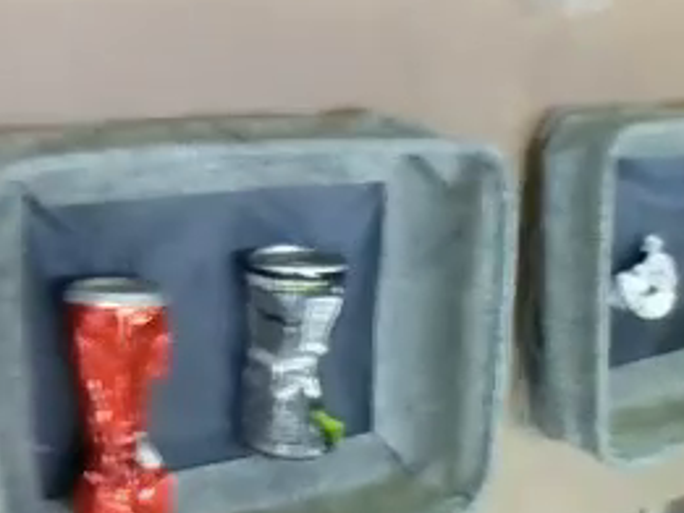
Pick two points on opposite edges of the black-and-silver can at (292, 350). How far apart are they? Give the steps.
Real span ≈ 4.2 cm
Endpoints: (248, 350), (326, 351)
Span in pixels = √((326 - 248)² + (351 - 350)²) = 78 px
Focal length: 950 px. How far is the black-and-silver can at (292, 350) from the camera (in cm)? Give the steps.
Distance from the camera = focal length × real span / span in pixels = 950 × 4.2 / 78 = 51.2 cm
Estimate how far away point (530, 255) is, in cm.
60.6
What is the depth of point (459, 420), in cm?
55.4
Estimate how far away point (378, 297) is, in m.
0.556
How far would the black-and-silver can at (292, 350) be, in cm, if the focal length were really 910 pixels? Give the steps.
Distance from the camera = focal length × real span / span in pixels = 910 × 4.2 / 78 = 49.0 cm
